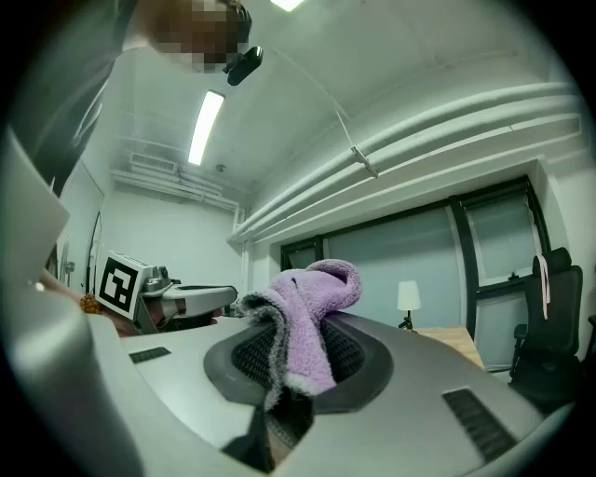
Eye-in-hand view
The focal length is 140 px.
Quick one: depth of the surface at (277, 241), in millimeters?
2416 millimeters
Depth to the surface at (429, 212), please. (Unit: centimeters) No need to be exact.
108 centimeters
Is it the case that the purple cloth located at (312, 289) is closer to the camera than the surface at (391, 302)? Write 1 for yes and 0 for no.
1
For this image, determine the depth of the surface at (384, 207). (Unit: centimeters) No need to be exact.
117 centimeters
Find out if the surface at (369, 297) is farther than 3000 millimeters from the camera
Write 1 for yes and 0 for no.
0
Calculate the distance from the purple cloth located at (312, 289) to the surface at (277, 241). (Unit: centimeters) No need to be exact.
235 centimeters
